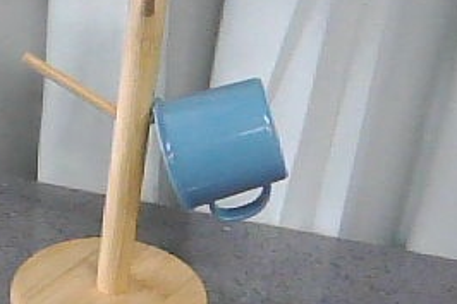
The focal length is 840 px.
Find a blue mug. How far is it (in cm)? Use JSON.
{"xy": [217, 134], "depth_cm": 49.0}
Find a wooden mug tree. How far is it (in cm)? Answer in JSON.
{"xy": [107, 297], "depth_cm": 55.6}
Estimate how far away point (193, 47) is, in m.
0.665
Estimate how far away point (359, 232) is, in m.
0.713
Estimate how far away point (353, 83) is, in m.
0.646
